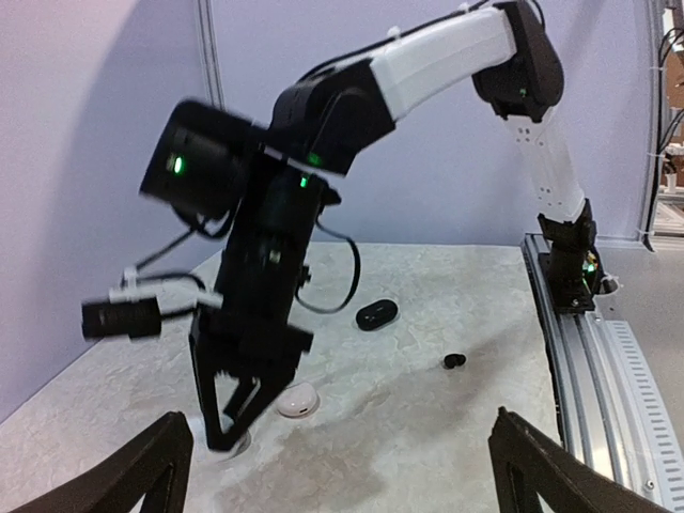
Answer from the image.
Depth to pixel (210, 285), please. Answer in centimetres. 70.5 cm.
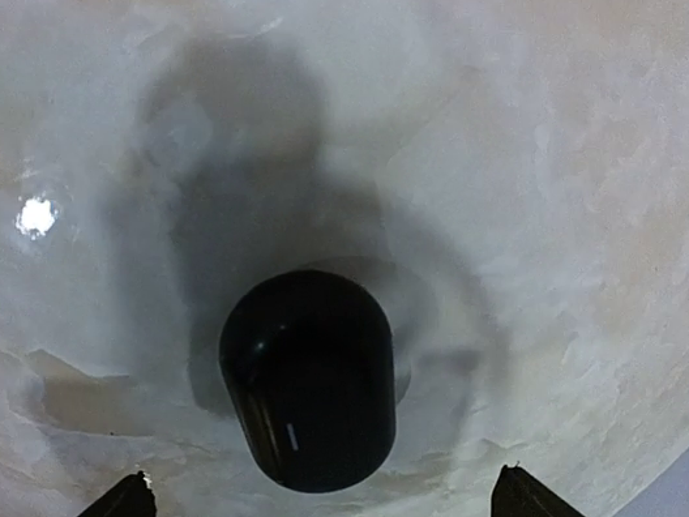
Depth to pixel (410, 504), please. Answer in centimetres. 16.3 cm.
